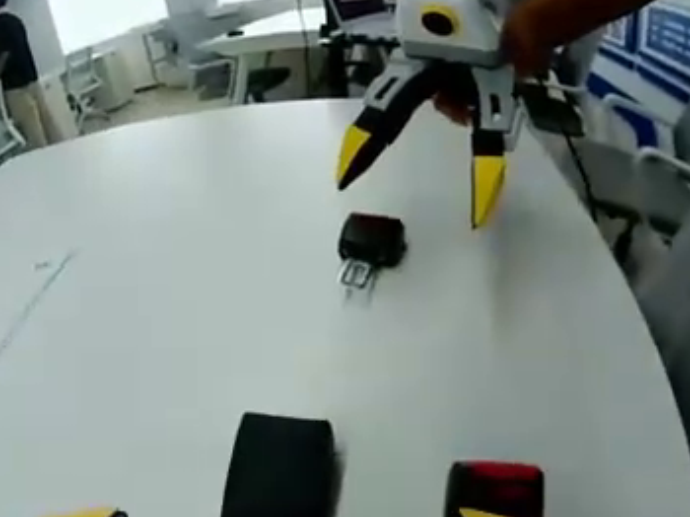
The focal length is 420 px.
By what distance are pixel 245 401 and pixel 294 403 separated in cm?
3.2

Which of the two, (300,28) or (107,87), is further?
(107,87)

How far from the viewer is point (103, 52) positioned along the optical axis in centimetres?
374.2

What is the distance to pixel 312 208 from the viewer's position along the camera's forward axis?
16.67 inches

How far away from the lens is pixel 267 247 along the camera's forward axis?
0.375 metres

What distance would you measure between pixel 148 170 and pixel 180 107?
310.2 cm

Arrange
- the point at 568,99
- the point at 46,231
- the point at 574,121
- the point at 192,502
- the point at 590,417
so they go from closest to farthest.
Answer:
the point at 192,502, the point at 590,417, the point at 46,231, the point at 574,121, the point at 568,99

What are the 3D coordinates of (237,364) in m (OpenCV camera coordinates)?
(-0.073, 0.072, 0.271)

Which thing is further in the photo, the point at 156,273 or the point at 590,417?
the point at 156,273

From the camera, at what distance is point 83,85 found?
11.349 ft

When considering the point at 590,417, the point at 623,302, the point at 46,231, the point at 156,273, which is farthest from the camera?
the point at 46,231

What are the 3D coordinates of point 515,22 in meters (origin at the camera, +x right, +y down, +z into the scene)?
(0.136, -0.183, 0.267)

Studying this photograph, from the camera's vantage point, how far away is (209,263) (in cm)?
36.1

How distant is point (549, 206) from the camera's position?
16.34 inches

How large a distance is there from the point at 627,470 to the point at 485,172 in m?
0.214

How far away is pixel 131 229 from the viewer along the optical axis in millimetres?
421

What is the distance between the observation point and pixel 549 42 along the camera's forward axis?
0.938 feet

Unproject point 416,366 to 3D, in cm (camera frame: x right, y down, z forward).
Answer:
(4.8, 6.9, 26.4)

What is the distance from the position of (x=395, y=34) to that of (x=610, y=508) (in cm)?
85.6

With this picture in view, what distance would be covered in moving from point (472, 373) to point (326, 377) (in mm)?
96

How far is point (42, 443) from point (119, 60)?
476.6cm

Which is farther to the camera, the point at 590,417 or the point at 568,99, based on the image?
the point at 568,99

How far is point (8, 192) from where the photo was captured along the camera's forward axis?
601 millimetres
